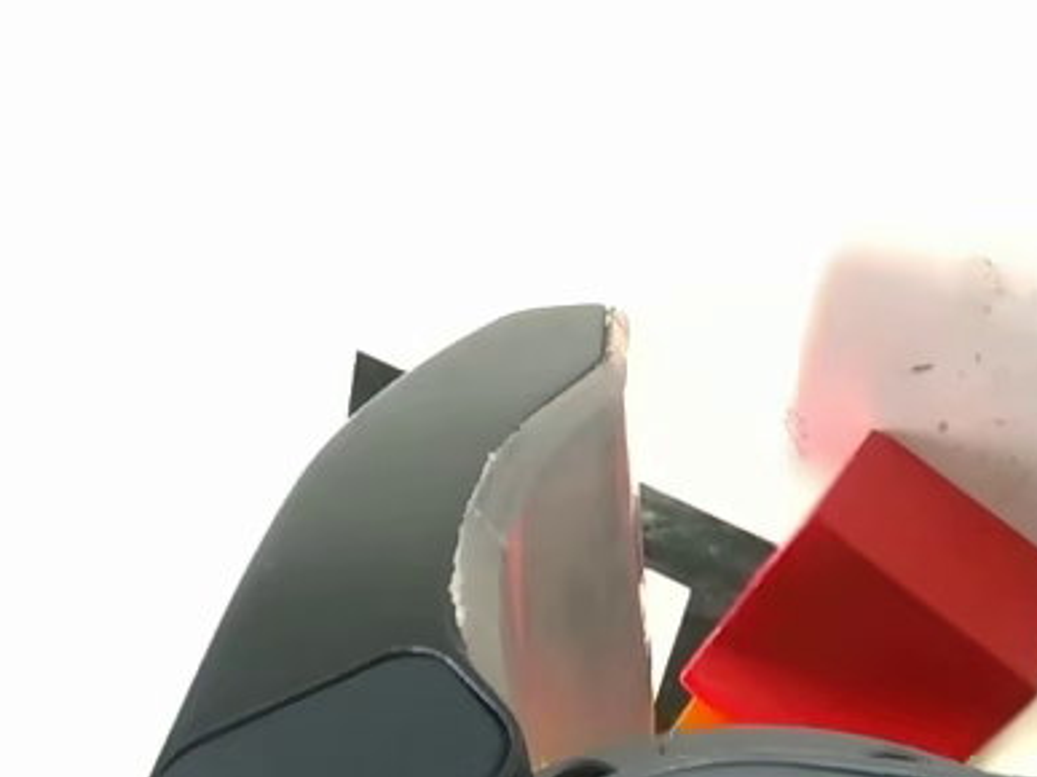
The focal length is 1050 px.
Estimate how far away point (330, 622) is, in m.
0.077
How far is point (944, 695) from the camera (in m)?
0.149
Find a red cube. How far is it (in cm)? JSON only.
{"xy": [882, 604], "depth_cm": 15.1}
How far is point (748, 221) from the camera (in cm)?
18.4
